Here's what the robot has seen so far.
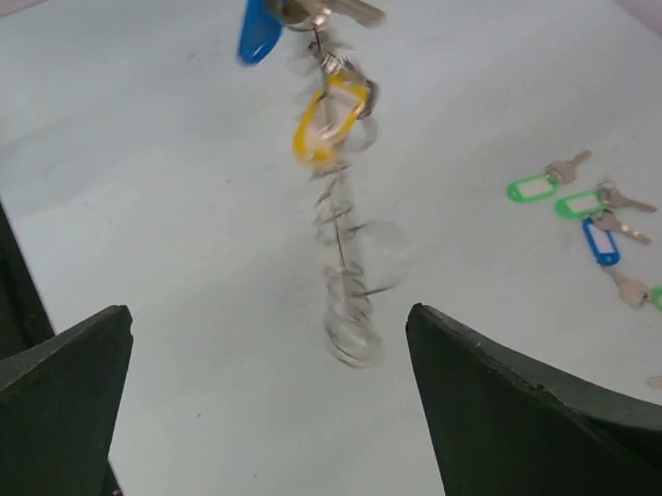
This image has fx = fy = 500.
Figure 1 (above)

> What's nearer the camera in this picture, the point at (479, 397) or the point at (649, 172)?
The point at (479, 397)
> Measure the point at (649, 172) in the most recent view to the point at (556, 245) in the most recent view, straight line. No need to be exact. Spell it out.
Thirteen centimetres
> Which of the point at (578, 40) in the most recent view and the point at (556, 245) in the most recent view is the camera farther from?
The point at (578, 40) in the most recent view
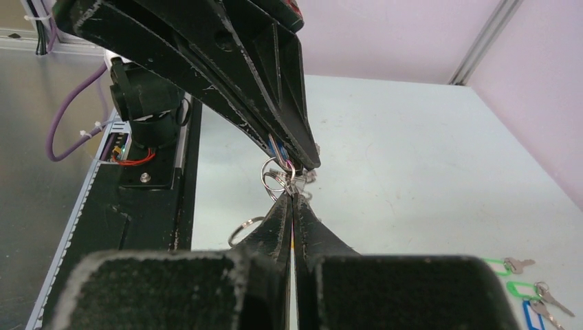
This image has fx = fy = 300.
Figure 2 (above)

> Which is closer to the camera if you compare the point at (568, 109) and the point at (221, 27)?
The point at (221, 27)
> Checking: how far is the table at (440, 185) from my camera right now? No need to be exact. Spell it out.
Fifty-four centimetres
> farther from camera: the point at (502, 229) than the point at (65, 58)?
Nope
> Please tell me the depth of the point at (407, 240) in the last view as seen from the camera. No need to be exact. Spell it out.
Forty-five centimetres
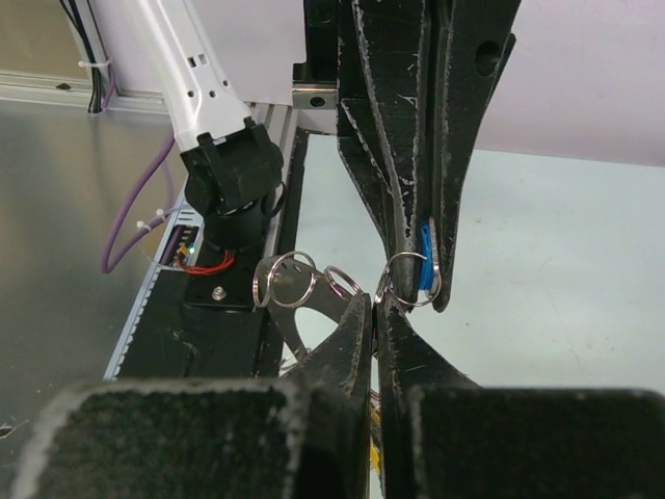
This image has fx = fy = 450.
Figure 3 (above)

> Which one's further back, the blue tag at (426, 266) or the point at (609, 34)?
The point at (609, 34)
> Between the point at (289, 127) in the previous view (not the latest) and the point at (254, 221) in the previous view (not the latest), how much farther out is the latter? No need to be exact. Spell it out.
Twenty-seven centimetres
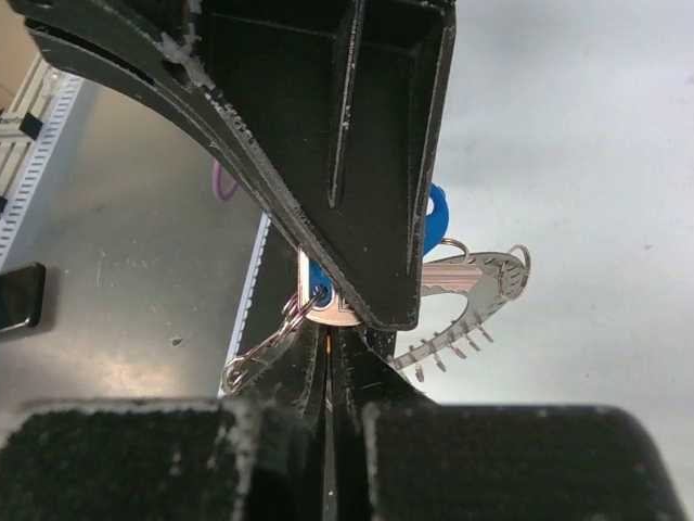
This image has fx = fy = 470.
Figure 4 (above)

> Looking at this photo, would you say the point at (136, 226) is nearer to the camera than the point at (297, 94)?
Nope
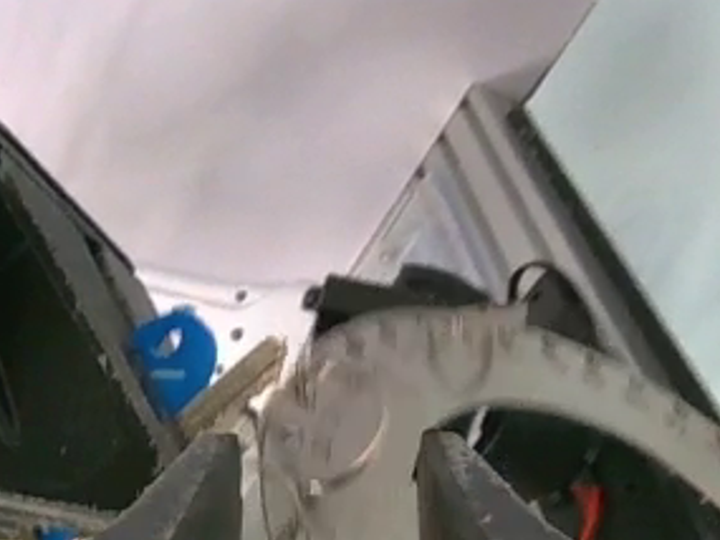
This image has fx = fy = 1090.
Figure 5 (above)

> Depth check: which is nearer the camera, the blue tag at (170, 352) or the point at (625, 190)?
The blue tag at (170, 352)
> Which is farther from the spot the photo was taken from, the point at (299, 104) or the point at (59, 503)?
The point at (299, 104)
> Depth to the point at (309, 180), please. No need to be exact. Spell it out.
Seventy-eight centimetres
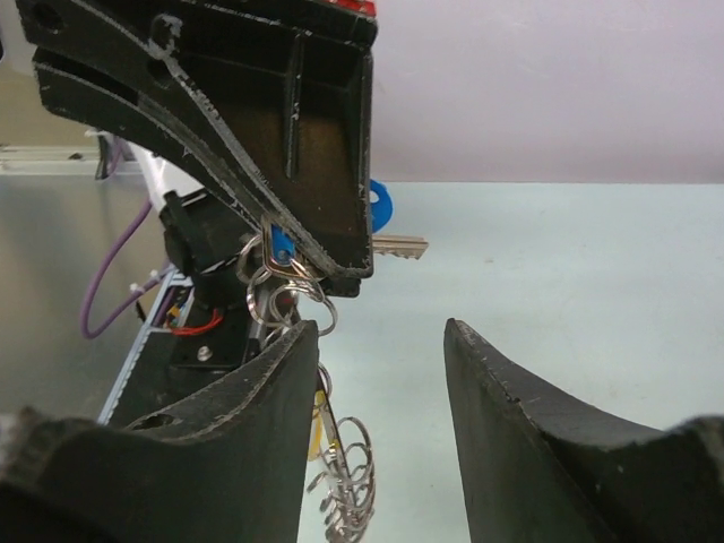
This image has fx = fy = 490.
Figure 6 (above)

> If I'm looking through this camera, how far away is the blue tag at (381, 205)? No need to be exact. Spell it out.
Sixteen centimetres
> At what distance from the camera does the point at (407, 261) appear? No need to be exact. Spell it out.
Sixty centimetres
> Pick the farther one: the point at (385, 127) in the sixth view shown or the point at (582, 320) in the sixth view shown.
The point at (385, 127) in the sixth view shown
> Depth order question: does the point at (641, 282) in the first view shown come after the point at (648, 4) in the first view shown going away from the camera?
Nope
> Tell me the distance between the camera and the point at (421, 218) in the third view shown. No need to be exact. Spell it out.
Fourteen centimetres
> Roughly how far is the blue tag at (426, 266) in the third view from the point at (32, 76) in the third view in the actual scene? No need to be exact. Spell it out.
Eighty-four centimetres
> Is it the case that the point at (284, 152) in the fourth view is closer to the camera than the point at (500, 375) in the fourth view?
Yep
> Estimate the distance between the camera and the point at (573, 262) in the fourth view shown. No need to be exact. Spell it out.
Thirty-nine centimetres
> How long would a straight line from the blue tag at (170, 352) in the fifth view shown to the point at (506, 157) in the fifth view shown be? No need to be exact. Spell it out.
Fifty-two centimetres
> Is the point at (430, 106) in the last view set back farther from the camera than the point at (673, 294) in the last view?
Yep
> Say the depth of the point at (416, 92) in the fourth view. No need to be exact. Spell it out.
Twelve centimetres
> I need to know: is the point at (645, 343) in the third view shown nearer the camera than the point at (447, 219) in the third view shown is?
Nope
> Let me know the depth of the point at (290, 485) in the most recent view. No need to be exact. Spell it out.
Ten centimetres
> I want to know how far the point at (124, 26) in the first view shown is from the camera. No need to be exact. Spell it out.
Fifty-five centimetres
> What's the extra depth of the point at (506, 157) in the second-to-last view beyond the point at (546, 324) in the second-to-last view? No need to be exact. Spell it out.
Twelve centimetres
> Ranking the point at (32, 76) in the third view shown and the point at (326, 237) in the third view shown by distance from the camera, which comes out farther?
The point at (32, 76) in the third view shown
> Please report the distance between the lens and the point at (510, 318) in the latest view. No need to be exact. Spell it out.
Fifty-three centimetres
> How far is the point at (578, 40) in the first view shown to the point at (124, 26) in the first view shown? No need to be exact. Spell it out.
Fifty-one centimetres
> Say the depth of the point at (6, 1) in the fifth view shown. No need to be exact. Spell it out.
Sixty-seven centimetres
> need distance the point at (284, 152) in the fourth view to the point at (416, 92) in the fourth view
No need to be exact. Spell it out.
Four centimetres
